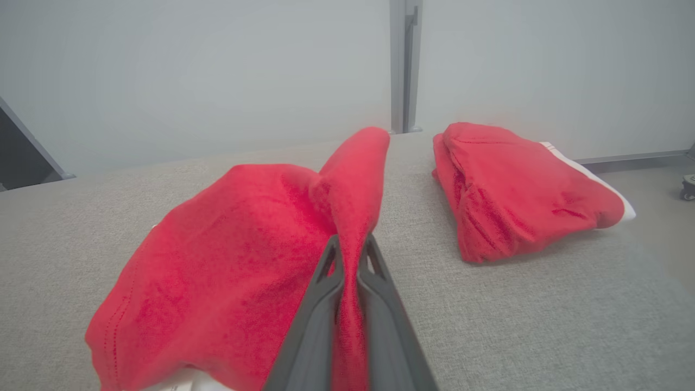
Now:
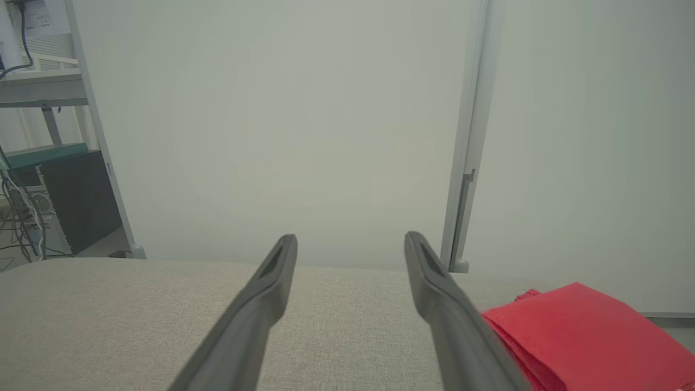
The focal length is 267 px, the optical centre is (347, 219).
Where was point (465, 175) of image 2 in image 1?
[407, 16]
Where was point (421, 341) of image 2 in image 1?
hidden
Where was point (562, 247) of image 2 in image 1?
[519, 91]
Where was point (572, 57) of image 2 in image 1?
out of view
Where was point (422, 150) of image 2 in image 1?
out of view
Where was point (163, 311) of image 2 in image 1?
[69, 220]
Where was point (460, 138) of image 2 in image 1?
out of view
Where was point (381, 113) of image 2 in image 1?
out of view
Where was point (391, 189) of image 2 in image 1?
[323, 49]
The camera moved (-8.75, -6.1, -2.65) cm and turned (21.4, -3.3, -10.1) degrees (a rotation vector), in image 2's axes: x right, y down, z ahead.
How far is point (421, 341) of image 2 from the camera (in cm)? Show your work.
In image 1: hidden, so can't triangulate
Estimated depth ≈ 31.3 cm
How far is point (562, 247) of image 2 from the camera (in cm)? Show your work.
In image 1: (519, 91)
Lens distortion: small
With the camera's turn undone = (519, 91) rotated by (-21.4, 3.3, 10.1) degrees = (537, 227)
Shift in x = 537 − 562 = -25 px
Pixels from centre = 537 − 347 = 190 px
Depth = (focal length × move right − pixels from centre × move ahead) / shift = (267 × (-8.75) − 190 × (-2.65)) / (-25) = (-2336.25 − (-503.5)) / (-25) = -1832.75 / (-25) = 73.3 cm
